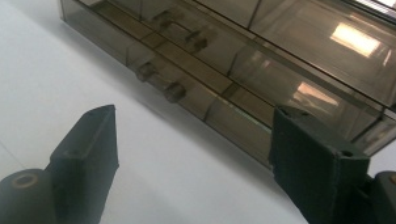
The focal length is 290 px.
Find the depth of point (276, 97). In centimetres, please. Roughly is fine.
The depth is 16 cm.
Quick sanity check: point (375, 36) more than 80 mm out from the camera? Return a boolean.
true
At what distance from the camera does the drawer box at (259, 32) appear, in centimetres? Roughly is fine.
14 cm, roughly.
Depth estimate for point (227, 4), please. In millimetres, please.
It's roughly 144 mm from the lens.
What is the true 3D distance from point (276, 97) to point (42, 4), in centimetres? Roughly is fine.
Roughly 22 cm.
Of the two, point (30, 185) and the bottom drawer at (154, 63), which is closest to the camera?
Point (30, 185) is in front.
